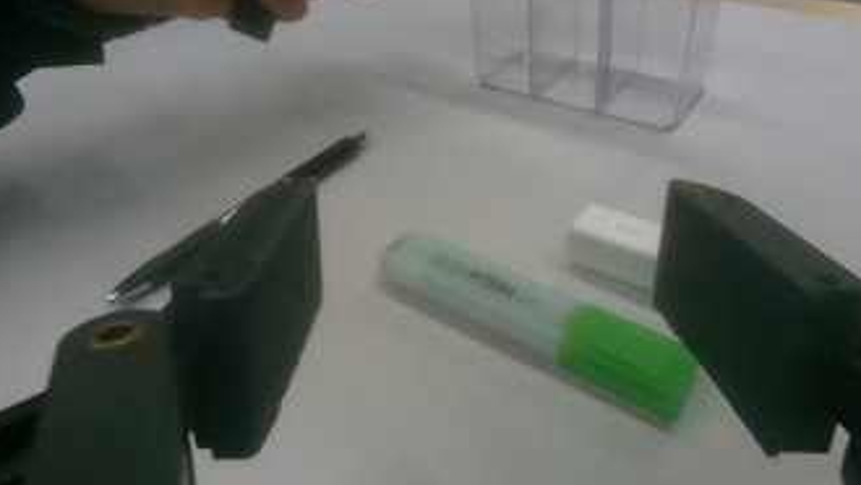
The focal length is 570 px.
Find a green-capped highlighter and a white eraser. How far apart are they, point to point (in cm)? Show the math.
Green-capped highlighter: at (632, 361), depth ≈ 17.6 cm
White eraser: at (611, 235), depth ≈ 21.2 cm
Gap across the image ≈ 3.6 cm
Depth gap = 21.2 - 17.6 = 3.6 cm
Straight-line distance = √(gap across the image² + depth gap²) = √(3.6² + 3.6²) = 5.1 cm
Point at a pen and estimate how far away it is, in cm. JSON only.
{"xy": [147, 277], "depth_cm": 24.0}
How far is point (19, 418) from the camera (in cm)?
6.0
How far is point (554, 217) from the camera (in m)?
0.256
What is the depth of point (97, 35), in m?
0.301
